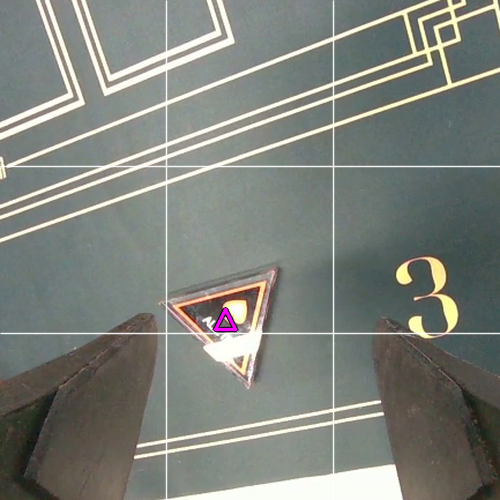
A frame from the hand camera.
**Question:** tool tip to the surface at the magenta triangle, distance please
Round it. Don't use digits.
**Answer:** eleven centimetres

